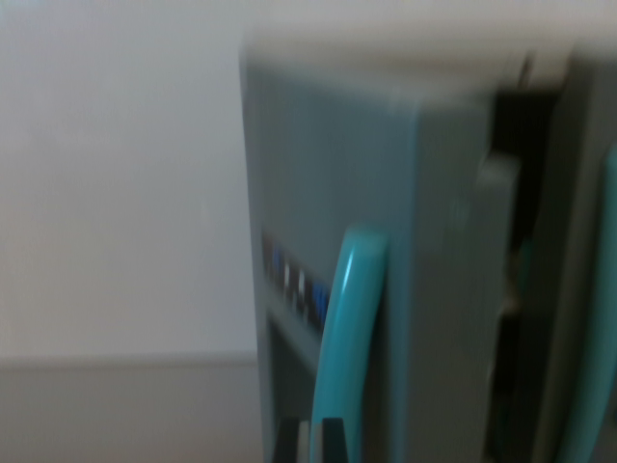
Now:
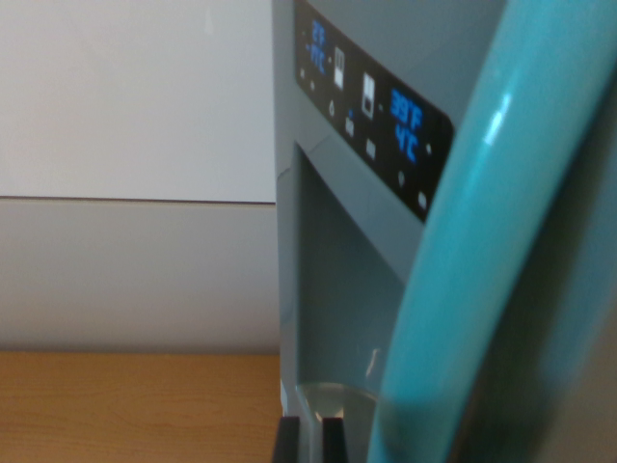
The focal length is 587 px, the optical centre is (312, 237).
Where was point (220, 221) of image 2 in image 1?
[216, 384]
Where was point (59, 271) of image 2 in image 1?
[77, 437]
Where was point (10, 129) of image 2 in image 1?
[51, 317]
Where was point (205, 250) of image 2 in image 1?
[204, 410]
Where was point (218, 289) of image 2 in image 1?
[214, 447]
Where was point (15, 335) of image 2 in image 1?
out of view
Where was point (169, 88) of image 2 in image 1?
[178, 279]
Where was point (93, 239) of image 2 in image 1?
[108, 406]
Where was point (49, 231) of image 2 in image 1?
[73, 401]
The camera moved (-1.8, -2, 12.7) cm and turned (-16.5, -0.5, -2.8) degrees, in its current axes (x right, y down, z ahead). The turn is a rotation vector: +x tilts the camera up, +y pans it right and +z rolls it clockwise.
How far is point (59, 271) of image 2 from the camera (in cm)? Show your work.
In image 1: (77, 437)
Lens distortion: small
With the camera's turn undone = (77, 437) rotated by (16.5, 0.5, 2.8) degrees = (90, 250)
Parallax in x = 90 - 59 = 31 px
Pixels from centre = 90 - 312 = -222 px
Depth = (focal length * move right - pixels from centre * move ahead) / parallax = (587 * (-1.8) - (-222) * 12.7) / 31 = (-1056.6 - (-2819.4)) / 31 = 1762.8 / 31 = 56.9 cm
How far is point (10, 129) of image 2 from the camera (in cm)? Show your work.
In image 1: (51, 317)
Lens distortion: small
With the camera's turn undone = (51, 317) rotated by (16.5, 0.5, 2.8) degrees = (56, 134)
Parallax in x = 56 - 10 = 46 px
Pixels from centre = 56 - 312 = -256 px
Depth = (focal length * move right - pixels from centre * move ahead) / parallax = (587 * (-1.8) - (-256) * 12.7) / 46 = (-1056.6 - (-3251.2)) / 46 = 2194.6 / 46 = 47.7 cm
